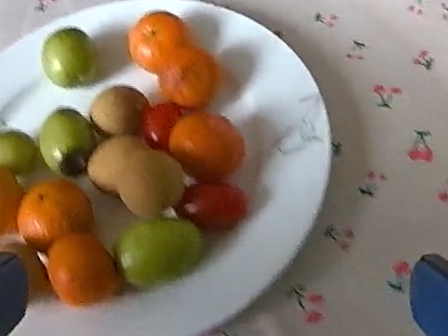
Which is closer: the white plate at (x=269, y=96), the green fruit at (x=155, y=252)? The green fruit.
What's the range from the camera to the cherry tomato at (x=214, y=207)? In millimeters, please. ~250 mm.
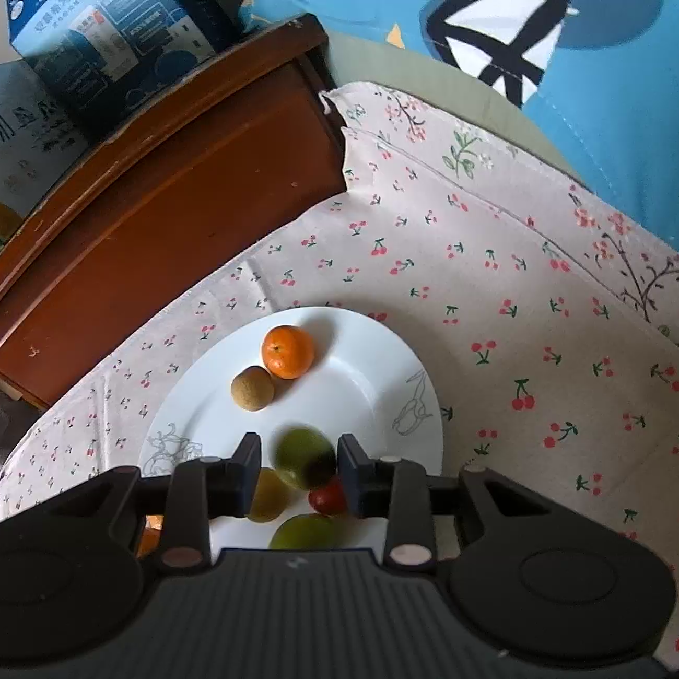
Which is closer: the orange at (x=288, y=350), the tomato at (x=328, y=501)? The tomato.
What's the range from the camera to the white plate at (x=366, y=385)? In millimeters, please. ~216 mm.
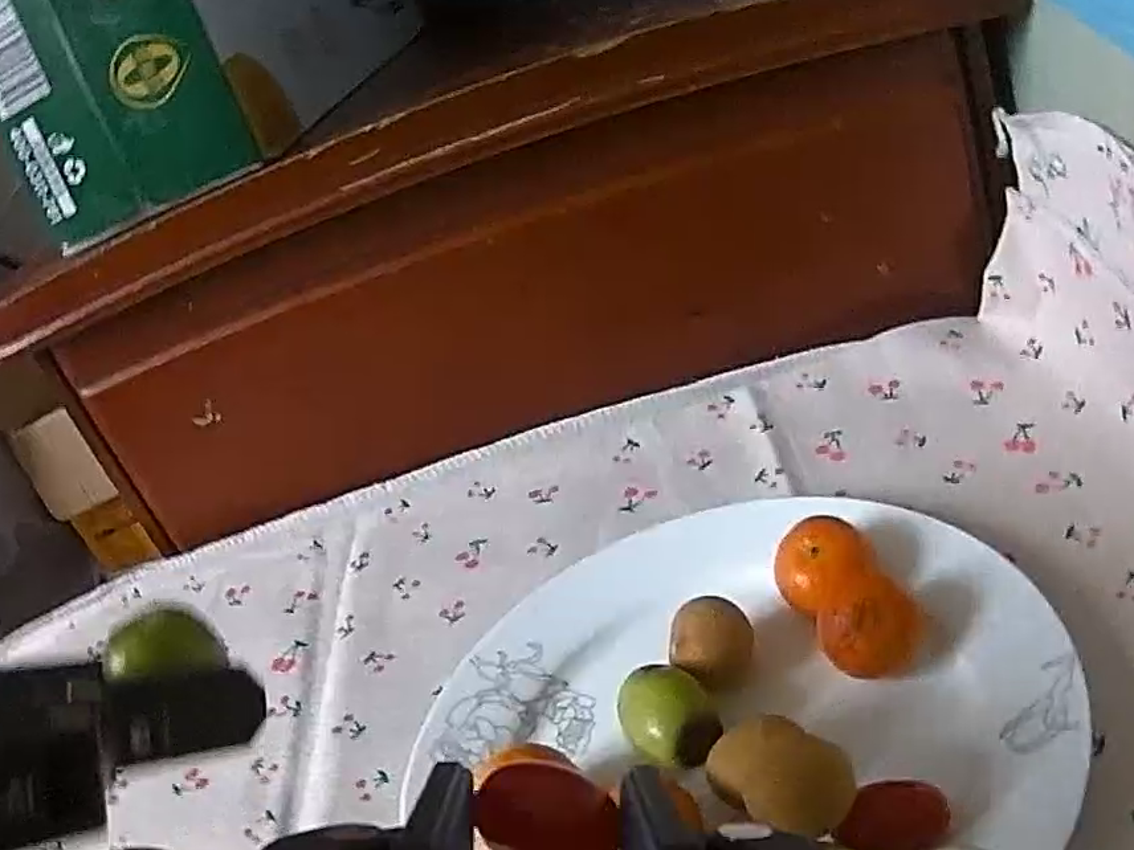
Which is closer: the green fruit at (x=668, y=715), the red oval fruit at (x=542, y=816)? The red oval fruit.
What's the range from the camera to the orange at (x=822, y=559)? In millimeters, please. ~299 mm.
